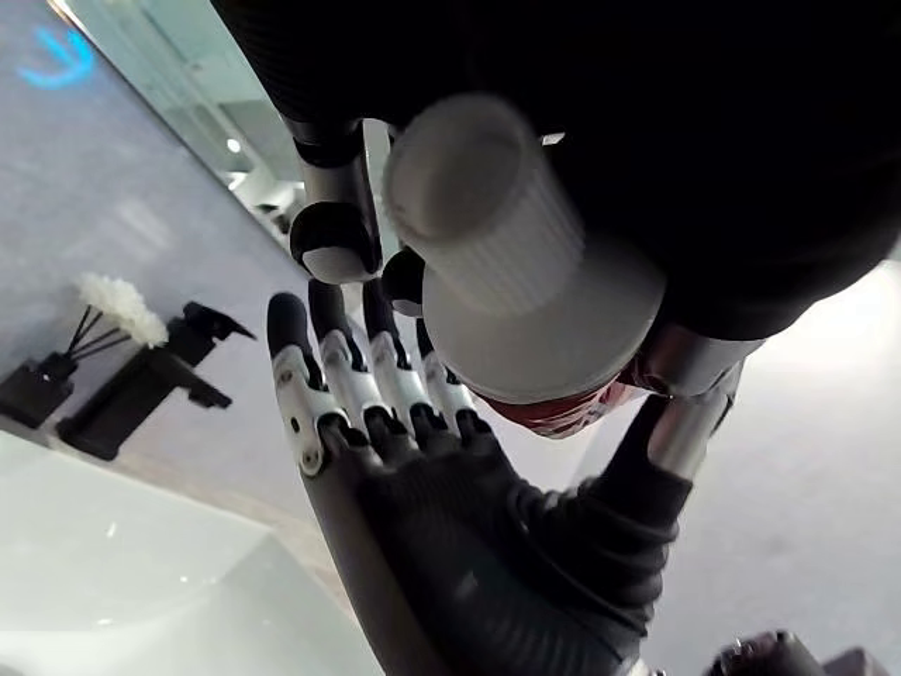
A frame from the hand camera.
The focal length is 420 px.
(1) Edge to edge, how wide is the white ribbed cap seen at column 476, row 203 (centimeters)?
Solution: around 2.2 centimeters
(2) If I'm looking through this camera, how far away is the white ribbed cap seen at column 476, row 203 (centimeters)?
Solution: around 5.6 centimeters
